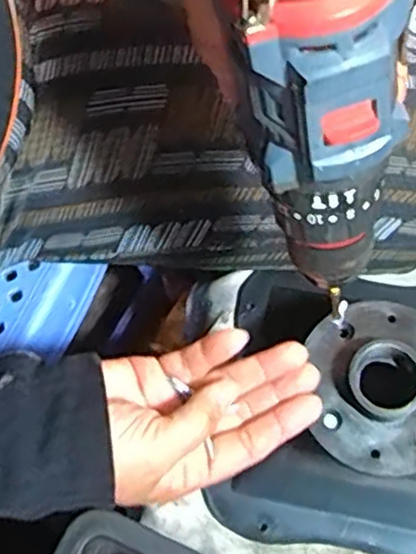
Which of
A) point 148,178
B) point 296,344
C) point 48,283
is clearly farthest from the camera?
point 48,283

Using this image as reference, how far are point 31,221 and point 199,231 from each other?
105mm

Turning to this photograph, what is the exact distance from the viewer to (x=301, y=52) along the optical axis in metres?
0.204

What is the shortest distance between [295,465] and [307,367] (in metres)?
0.090

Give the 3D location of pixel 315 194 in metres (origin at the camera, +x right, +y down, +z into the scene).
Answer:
(0.040, -0.031, 0.255)

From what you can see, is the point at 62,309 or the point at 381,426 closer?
the point at 381,426

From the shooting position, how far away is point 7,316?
1.634 feet

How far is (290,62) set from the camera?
0.677ft

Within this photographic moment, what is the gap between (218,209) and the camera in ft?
1.371

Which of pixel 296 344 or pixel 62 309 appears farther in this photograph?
pixel 62 309

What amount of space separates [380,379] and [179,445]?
0.128m

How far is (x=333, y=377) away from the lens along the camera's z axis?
15.72 inches

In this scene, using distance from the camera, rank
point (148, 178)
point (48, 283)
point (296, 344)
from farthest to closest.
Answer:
point (48, 283), point (148, 178), point (296, 344)

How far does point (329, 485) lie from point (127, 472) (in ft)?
0.528

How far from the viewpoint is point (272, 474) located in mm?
439

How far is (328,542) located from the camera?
43.0 cm

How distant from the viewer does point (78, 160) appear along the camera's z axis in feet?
1.367

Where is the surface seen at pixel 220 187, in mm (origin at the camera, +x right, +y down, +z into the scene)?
(7, -53, 412)

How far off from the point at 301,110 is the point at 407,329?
8.79 inches

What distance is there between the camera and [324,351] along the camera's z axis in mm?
404

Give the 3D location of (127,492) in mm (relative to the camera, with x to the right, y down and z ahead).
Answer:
(-37, 99, 334)

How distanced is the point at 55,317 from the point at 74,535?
5.95 inches
